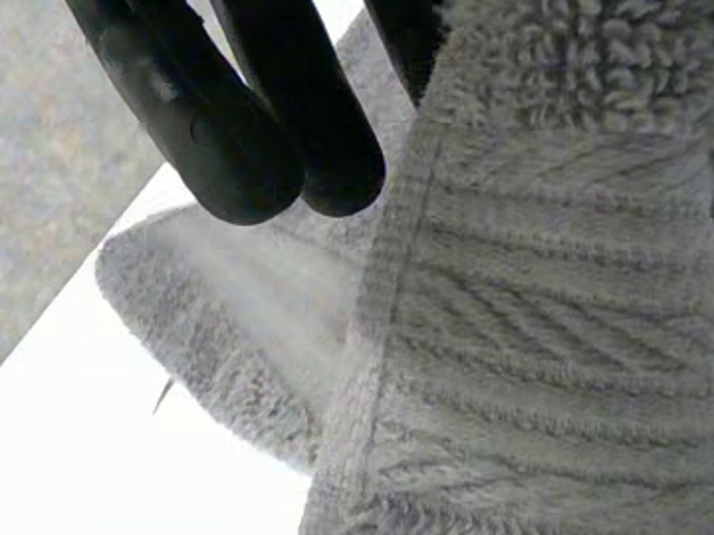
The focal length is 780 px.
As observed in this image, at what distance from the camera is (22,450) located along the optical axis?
1.608 feet

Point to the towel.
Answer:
(564, 337)

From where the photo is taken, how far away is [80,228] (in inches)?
25.18

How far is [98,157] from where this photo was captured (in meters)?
0.631

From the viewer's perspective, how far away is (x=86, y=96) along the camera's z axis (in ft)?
2.025

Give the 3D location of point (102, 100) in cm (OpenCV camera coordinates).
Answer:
(-19.3, -12.9, 62.1)

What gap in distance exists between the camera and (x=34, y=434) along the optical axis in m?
0.492

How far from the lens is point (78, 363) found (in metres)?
0.509

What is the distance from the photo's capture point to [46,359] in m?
0.555

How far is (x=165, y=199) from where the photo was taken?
1.897 feet
